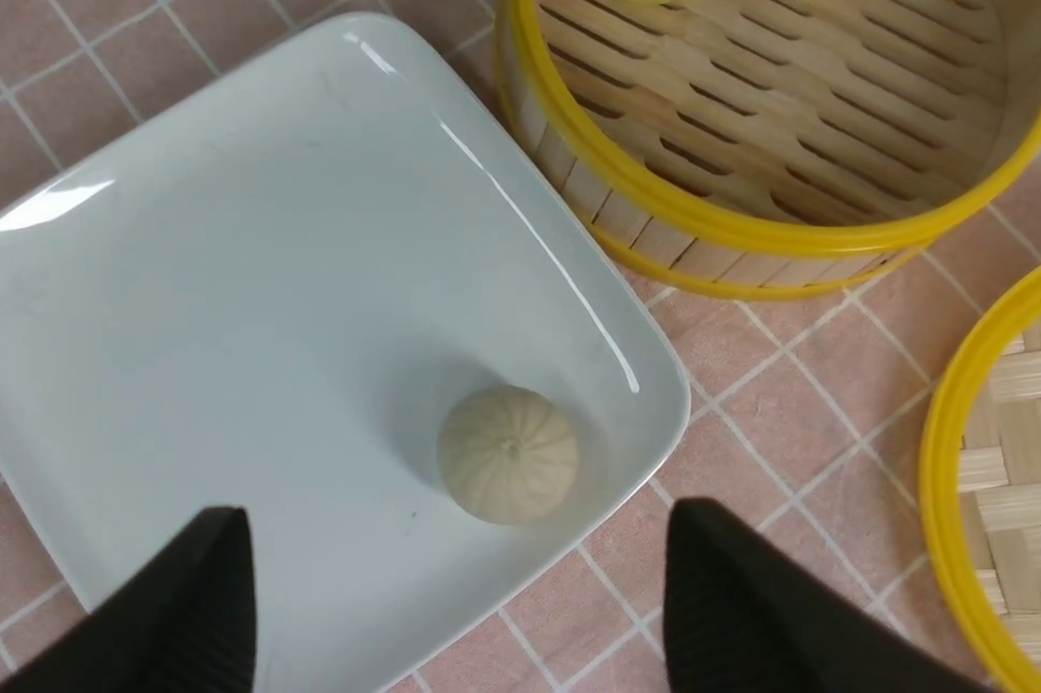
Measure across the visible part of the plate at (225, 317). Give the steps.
Actual size ≈ 25.0 cm
Opposite edges: (48, 550), (557, 197)
Apparent size = √((557 − 48)² + (550 − 197)²) = 619 px
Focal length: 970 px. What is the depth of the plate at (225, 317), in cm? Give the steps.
Depth = focal length × actual size ÷ apparent size = 970 × 25.0 ÷ 619 = 39.2 cm
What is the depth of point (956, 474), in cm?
39.3
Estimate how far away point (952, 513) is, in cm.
38.7
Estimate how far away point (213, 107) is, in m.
0.43
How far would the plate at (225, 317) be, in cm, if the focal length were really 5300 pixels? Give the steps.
Depth = focal length × actual size ÷ apparent size = 5300 × 25.0 ÷ 619 = 214.1 cm
